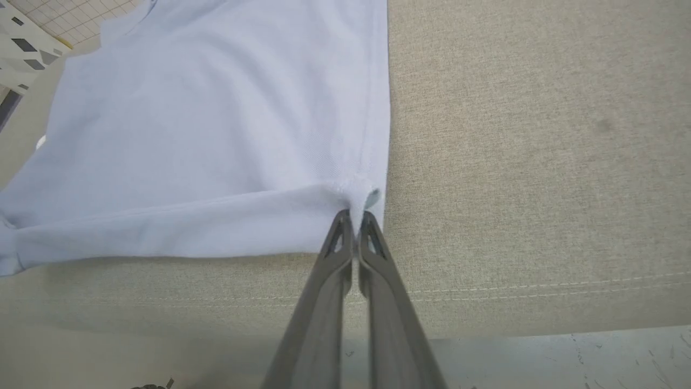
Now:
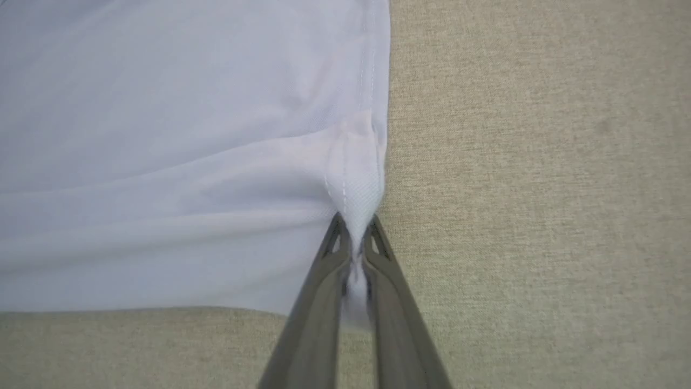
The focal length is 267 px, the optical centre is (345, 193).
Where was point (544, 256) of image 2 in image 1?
[488, 101]
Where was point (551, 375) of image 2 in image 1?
[501, 170]
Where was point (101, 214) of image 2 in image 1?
[206, 117]
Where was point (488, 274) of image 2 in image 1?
[451, 115]
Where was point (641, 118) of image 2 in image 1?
[554, 21]
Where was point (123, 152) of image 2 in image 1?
[220, 84]
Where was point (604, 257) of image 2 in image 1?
[532, 98]
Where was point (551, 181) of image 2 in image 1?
[491, 61]
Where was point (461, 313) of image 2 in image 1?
[434, 140]
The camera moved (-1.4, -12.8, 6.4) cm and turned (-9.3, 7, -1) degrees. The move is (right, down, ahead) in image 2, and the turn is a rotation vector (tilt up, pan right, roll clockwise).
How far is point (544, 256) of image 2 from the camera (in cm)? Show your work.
Match in image 1: (488, 101)
Lens distortion: small
Corrected for the turn = (488, 101) rotated by (9.3, -7, 1) degrees = (459, 59)
Shift in y = 59 - 256 = -197 px
Pixels from centre = 59 - 193 = -134 px
Depth = (focal length * move down - pixels from centre * move ahead) / shift = (267 * (-12.8) - (-134) * 6.4) / (-197) = (-3417.6 - (-857.6)) / (-197) = -2560 / (-197) = 13.0 cm
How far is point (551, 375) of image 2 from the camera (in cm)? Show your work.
Match in image 1: (501, 170)
Lens distortion: too large to triangulate
Estimated depth: about 12.0 cm
